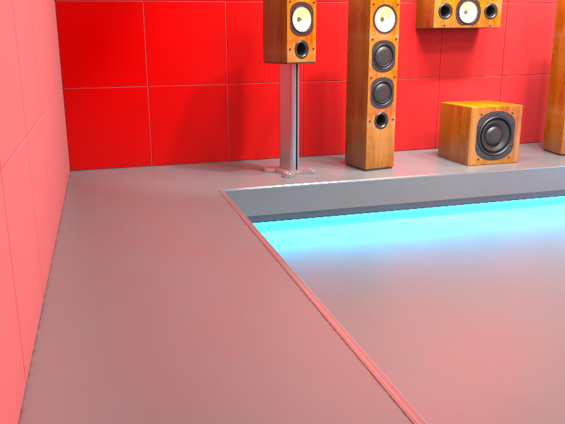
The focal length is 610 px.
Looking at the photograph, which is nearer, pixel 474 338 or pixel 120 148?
pixel 474 338

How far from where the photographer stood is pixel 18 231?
4.66ft

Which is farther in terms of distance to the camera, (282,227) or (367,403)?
(282,227)

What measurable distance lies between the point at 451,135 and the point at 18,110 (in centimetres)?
295

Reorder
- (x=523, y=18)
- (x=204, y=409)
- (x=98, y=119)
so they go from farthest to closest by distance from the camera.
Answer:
1. (x=523, y=18)
2. (x=98, y=119)
3. (x=204, y=409)

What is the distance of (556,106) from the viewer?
13.4 ft

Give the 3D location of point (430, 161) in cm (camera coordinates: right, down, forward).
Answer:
(95, -33, 392)

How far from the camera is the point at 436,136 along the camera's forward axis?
4352 mm

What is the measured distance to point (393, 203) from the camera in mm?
3486

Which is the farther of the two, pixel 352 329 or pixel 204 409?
pixel 352 329

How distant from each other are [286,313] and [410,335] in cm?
62

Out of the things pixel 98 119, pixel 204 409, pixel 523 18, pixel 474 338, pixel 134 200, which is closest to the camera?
pixel 204 409

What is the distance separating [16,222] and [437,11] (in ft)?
10.5

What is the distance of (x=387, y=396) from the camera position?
53.0 inches

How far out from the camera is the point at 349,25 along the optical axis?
3583 mm

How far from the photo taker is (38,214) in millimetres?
1843

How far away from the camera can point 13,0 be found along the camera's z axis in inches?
64.0

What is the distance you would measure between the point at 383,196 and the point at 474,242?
1.86ft

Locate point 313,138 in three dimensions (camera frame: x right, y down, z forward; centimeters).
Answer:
(21, -49, 409)

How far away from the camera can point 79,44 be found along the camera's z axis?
3.51 metres

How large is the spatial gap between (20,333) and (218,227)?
126 cm

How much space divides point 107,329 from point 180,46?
2.43 metres

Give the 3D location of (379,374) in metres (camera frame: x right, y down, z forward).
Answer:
(0.22, 0.38, 1.43)
